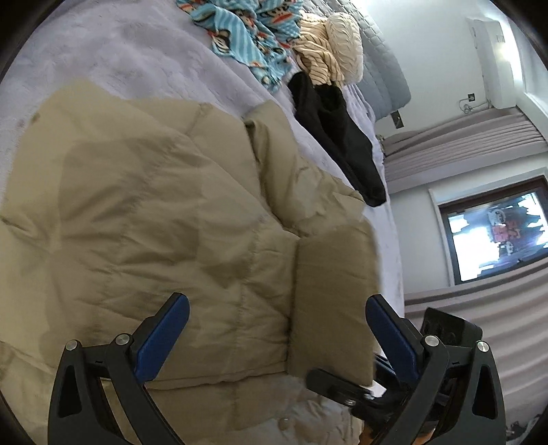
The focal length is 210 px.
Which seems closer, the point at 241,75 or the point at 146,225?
the point at 146,225

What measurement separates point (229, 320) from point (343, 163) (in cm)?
49.6

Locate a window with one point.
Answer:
(496, 233)

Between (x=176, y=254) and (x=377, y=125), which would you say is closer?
(x=176, y=254)

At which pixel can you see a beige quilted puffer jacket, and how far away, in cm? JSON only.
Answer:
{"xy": [154, 212], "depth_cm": 11.6}

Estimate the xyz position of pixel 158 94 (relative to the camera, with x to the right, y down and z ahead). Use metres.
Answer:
(-0.119, -0.142, 0.159)

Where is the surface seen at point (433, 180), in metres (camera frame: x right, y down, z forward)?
(1.334, -0.443, 1.376)

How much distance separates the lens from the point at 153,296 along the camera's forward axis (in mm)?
110

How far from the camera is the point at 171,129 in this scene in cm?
12.8

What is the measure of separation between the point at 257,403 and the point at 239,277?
0.125 metres

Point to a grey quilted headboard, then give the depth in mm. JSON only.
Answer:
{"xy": [387, 75], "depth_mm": 1081}

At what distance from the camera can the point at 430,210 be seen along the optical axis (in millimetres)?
1364

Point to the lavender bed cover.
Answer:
(120, 58)

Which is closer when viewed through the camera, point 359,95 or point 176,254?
point 176,254

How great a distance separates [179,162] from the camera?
0.428ft

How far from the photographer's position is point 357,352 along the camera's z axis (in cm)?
13.9

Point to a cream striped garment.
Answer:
(328, 51)

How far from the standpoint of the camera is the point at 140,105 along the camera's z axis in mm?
123

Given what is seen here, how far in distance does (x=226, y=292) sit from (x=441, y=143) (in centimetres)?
208.5

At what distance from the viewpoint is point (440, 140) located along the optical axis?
1.328 m

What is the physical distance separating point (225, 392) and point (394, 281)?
2.707 ft

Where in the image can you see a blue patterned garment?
[247, 30]

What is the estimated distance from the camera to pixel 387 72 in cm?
106.2
